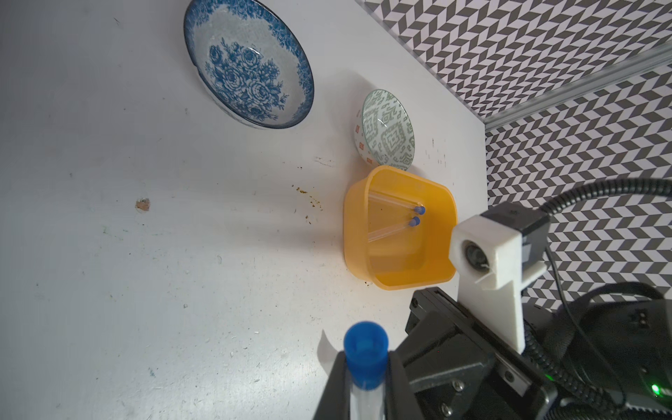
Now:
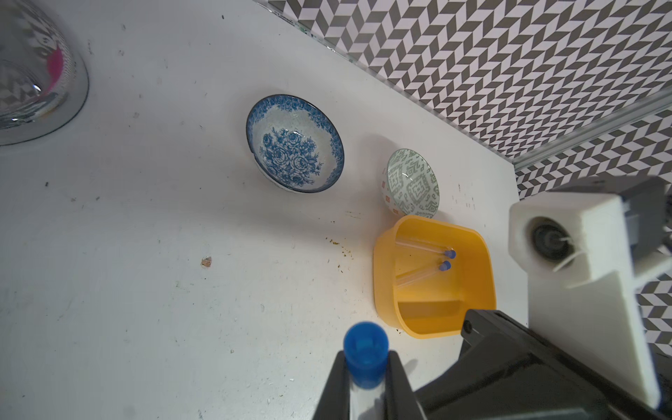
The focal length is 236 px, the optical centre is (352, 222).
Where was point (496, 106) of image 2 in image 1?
[476, 56]
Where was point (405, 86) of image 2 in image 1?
[385, 16]
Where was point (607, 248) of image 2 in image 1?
moved
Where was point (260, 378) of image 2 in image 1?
[220, 333]
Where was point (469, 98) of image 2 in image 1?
[451, 41]
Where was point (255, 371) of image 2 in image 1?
[214, 325]
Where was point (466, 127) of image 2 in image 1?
[444, 77]
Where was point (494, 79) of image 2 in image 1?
[480, 21]
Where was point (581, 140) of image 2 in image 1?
[549, 104]
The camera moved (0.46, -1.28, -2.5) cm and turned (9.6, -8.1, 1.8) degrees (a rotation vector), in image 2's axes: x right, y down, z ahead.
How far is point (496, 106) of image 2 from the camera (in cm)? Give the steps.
In image 1: (476, 56)
Lens distortion: small, but non-square pixels can throw off triangulation
Depth by eye ≈ 59.7 cm
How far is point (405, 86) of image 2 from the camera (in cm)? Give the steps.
In image 1: (385, 16)
Lens distortion: small, but non-square pixels can throw off triangulation
Depth by eye ≈ 53.6 cm
